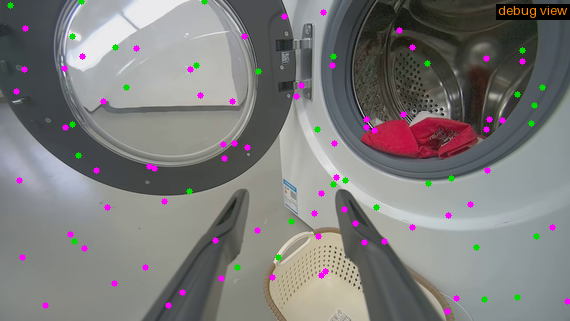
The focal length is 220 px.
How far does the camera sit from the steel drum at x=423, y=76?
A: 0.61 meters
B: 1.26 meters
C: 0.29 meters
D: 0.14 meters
A: 0.61 meters

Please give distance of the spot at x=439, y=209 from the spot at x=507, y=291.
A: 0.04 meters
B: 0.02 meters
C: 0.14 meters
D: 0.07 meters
C: 0.14 meters

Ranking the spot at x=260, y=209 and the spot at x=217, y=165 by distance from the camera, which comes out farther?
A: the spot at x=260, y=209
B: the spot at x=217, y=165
A: the spot at x=260, y=209

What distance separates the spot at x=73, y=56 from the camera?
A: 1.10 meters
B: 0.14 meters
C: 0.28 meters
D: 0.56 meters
C: 0.28 meters

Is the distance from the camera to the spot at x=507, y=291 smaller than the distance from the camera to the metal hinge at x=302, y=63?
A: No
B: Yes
B: Yes

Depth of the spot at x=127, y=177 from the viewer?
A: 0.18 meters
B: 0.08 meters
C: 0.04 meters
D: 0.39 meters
D: 0.39 meters

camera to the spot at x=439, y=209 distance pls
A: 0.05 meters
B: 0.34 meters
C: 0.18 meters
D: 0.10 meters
B: 0.34 meters

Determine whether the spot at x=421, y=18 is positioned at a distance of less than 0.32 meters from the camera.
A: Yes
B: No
B: No

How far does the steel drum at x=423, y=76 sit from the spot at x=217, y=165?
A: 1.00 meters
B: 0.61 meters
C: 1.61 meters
B: 0.61 meters

